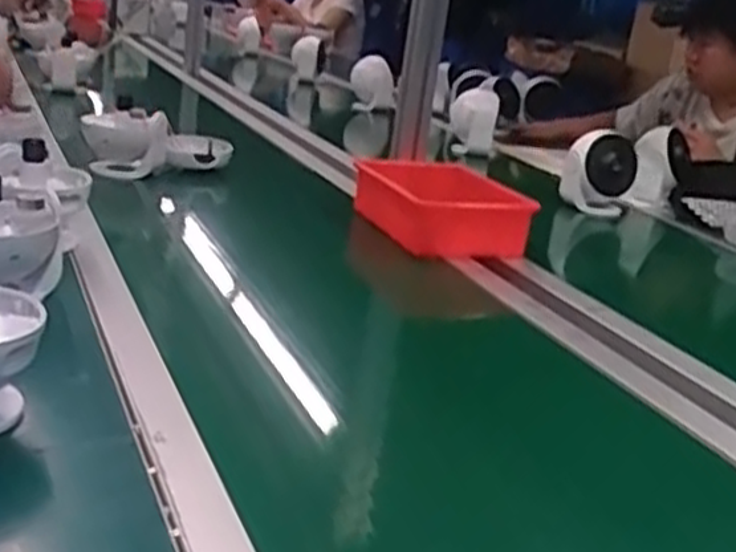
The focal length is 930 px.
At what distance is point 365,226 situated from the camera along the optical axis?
1275 millimetres

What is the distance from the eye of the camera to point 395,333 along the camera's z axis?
1.463 m

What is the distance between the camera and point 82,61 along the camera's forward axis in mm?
1903

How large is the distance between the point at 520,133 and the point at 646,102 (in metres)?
0.296

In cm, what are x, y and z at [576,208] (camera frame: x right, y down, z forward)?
(34.1, -11.0, 152.8)

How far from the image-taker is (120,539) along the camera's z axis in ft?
1.758

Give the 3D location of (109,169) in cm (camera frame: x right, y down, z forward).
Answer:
(-36.7, -15.2, 132.8)

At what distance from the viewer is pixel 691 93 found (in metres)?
2.010

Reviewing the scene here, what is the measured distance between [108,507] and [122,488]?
21 mm

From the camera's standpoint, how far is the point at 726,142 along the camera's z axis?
6.432 ft

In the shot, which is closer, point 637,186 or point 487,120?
point 637,186

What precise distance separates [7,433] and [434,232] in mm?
668

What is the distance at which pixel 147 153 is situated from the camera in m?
1.345

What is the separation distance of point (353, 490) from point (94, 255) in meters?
0.825

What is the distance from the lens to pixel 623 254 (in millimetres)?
1654

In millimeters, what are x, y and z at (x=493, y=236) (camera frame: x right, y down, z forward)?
(161, -50, 1195)

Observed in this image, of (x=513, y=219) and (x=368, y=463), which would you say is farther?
(x=368, y=463)

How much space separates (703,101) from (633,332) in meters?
1.161

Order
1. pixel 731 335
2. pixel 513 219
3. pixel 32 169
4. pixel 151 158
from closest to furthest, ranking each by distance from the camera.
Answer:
1. pixel 32 169
2. pixel 513 219
3. pixel 151 158
4. pixel 731 335

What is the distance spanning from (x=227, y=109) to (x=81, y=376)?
1828 millimetres

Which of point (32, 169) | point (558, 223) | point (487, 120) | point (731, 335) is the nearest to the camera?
point (32, 169)

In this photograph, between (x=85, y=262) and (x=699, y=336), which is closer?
(x=85, y=262)

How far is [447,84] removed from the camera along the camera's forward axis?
2324 mm
